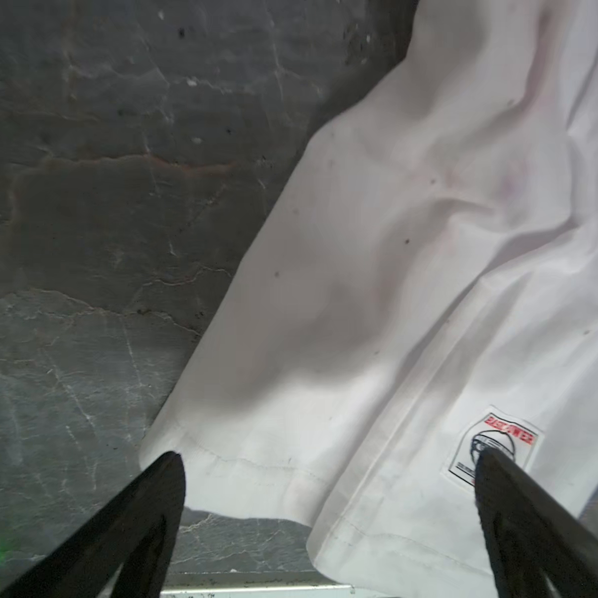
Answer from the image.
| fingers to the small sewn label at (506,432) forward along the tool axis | 2.0 in |
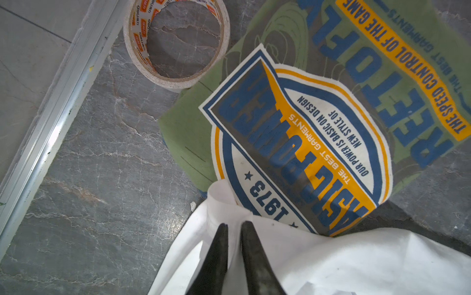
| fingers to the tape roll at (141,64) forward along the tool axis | 3.7 in |
